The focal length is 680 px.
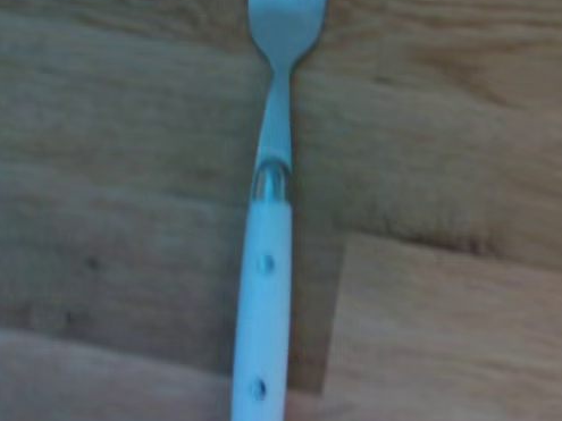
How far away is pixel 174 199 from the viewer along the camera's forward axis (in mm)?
230

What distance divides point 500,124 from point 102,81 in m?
0.137

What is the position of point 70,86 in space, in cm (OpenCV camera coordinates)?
(-7.3, -4.3, 24.0)

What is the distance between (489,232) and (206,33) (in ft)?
0.391

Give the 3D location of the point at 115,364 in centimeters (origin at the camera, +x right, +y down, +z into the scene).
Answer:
(-5.3, 4.9, 22.0)

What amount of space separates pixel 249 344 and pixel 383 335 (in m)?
0.045

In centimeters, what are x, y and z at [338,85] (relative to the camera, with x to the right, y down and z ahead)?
(2.0, -4.3, 23.5)

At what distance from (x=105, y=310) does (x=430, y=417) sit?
0.109m

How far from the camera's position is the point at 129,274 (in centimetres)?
22.5

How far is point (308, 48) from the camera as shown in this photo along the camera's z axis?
0.772 feet

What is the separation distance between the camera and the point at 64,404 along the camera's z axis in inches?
8.58

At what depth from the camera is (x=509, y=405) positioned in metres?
0.211

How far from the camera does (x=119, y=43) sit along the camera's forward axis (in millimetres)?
242

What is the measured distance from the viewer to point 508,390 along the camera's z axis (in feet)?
0.695

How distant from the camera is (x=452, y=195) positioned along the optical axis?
22.4cm

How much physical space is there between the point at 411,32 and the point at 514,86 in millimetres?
40

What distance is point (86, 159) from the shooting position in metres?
0.234

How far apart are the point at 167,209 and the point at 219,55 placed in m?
0.058
